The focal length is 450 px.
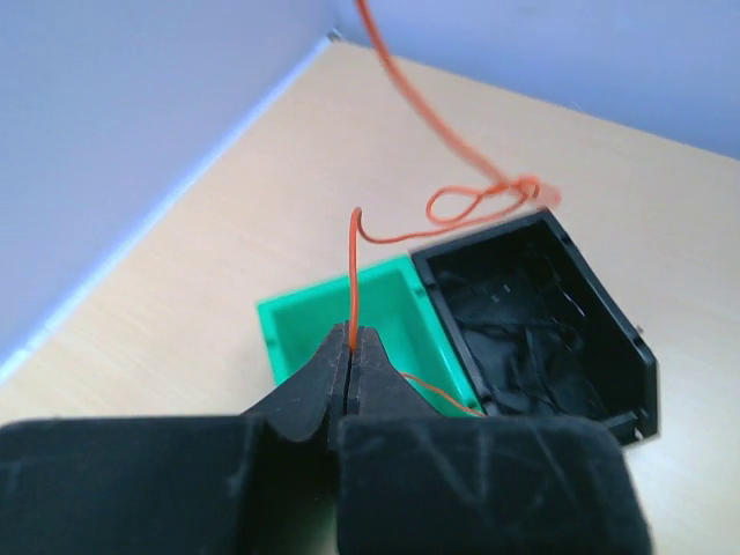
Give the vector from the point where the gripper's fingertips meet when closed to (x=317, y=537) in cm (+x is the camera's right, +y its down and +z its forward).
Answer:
(-0.3, 2.3, -7.9)

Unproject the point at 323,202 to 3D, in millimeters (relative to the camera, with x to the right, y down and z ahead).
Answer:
(-53, -86, 479)

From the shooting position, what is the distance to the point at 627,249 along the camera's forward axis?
427mm

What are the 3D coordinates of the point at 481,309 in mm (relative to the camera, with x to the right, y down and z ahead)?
(95, 22, 396)

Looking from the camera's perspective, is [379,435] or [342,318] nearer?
[379,435]

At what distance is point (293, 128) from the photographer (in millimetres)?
538

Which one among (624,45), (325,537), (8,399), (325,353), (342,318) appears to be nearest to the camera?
(325,537)

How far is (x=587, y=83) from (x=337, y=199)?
32.6 centimetres

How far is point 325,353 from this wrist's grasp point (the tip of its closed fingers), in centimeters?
3.6

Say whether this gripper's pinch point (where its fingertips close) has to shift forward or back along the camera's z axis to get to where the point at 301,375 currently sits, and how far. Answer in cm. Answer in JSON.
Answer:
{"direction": "back", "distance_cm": 5.0}

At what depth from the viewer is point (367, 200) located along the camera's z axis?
476 mm

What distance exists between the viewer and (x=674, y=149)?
48.5cm

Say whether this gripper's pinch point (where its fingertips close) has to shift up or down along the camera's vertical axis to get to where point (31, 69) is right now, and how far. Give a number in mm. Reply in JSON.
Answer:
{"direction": "up", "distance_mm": 173}

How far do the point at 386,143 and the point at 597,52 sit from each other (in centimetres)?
25.1

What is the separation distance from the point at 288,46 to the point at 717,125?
50.7 centimetres

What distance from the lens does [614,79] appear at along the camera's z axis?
505 millimetres

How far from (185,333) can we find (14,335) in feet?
0.502

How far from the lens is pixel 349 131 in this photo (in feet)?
1.739

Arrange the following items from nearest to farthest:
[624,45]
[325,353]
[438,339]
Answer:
1. [325,353]
2. [438,339]
3. [624,45]

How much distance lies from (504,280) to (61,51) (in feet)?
1.307

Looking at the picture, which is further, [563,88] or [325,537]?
[563,88]

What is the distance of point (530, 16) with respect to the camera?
1.634 feet

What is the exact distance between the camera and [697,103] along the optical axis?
482 millimetres

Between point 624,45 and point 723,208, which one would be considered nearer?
point 723,208

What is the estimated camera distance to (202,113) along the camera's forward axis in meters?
0.492

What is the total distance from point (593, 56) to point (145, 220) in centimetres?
52.2

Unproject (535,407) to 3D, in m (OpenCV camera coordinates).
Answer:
(0.128, 0.097, 0.355)
